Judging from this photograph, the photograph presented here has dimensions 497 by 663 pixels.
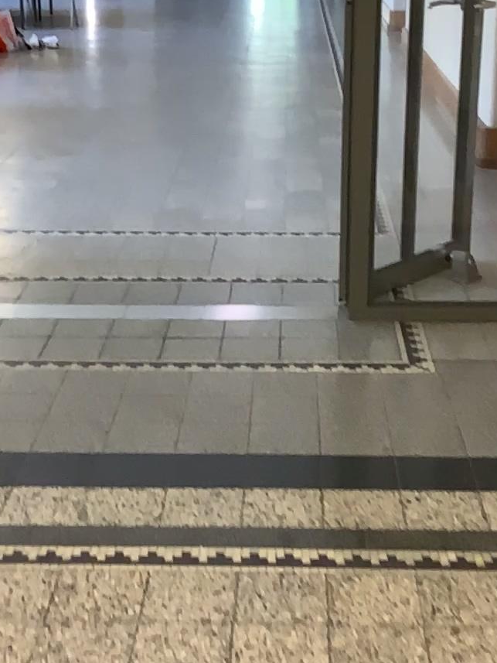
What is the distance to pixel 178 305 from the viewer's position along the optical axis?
14.8 ft

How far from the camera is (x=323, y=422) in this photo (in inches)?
141

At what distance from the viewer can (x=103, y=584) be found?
2.80 metres

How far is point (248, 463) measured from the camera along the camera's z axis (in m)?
3.35

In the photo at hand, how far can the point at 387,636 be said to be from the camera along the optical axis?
2.60 meters

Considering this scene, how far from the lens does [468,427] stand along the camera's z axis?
11.6 ft

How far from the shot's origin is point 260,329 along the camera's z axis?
14.1 feet
